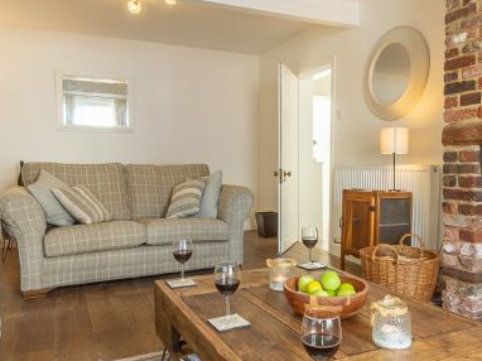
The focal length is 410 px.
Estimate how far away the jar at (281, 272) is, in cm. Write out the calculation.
Opposite edges: (281, 257), (281, 291)
Physical size ≈ 13.9 cm
Apparent size = 291 - 257 = 34 px
Depth = focal length * physical size / apparent size = 410 * 13.9 / 34 = 167.6 cm
